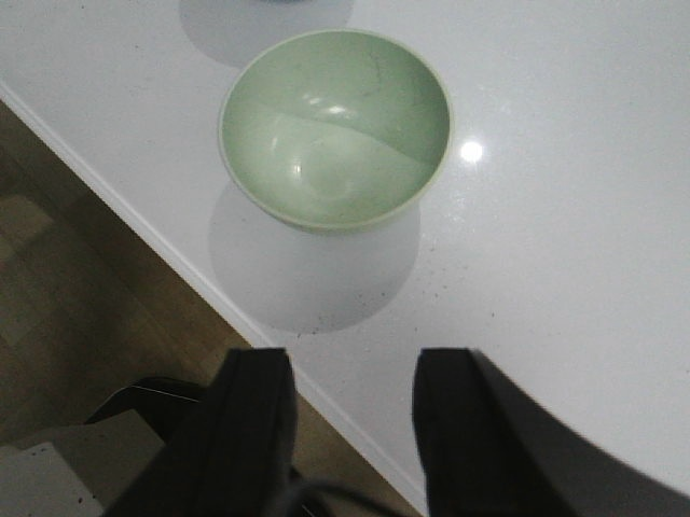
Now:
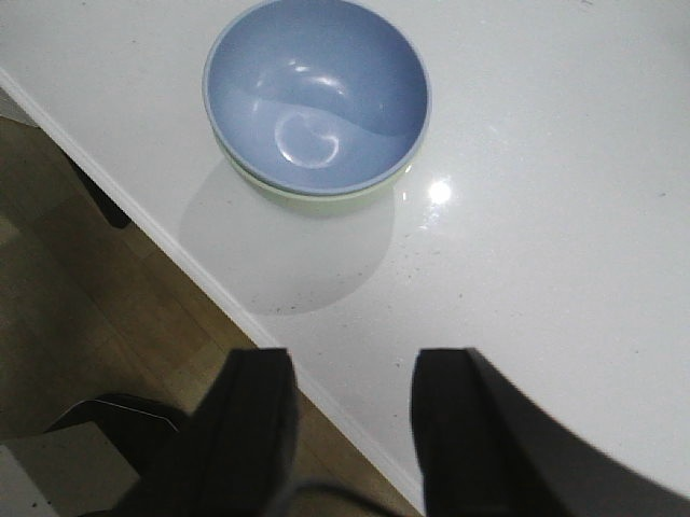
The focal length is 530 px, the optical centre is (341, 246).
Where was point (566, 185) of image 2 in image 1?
[605, 187]
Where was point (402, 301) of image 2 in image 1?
[428, 322]
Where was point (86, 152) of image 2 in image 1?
[99, 173]
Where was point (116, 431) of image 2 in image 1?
[157, 416]
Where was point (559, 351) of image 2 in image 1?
[597, 373]
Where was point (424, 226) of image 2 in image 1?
[450, 239]
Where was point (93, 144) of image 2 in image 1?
[105, 165]
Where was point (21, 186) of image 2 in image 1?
[51, 175]
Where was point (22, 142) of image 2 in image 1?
hidden
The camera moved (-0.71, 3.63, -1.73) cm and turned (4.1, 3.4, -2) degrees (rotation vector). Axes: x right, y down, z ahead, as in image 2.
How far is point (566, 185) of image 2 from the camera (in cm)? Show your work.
In image 1: (605, 187)
Lens distortion: small
With the camera's turn undone = (605, 187) rotated by (-4.1, -3.4, 2) degrees = (567, 235)
Disparity in y = 235 - 185 = 50 px
Pixels from centre = 235 - 246 = -11 px
Depth = (focal length * move down - pixels from centre * move ahead) / disparity = (530 * 3.63 - (-11) * (-1.73)) / 50 = (1923.9 - 19.03) / 50 = 1904.87 / 50 = 38.1 cm
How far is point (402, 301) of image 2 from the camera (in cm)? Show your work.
In image 1: (428, 322)
Lens distortion: small
With the camera's turn undone = (428, 322) rotated by (-4.1, -3.4, 2) degrees = (394, 363)
Disparity in y = 363 - 301 = 62 px
Pixels from centre = 363 - 246 = 117 px
Depth = (focal length * move down - pixels from centre * move ahead) / disparity = (530 * 3.63 - 117 * (-1.73)) / 62 = (1923.9 - (-202.41)) / 62 = 2126.31 / 62 = 34.3 cm
